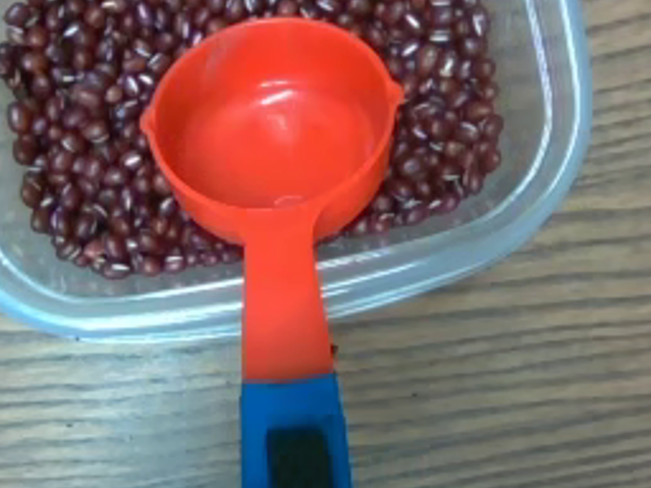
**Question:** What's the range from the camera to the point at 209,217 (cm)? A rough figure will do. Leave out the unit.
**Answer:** 20

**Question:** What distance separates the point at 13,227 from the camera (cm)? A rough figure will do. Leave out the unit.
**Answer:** 21

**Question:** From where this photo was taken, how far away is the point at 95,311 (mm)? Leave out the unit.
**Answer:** 191

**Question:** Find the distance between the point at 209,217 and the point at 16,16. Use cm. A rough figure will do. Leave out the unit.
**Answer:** 8

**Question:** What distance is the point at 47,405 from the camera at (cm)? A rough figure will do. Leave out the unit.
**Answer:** 26

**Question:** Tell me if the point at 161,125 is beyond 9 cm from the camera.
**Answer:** yes

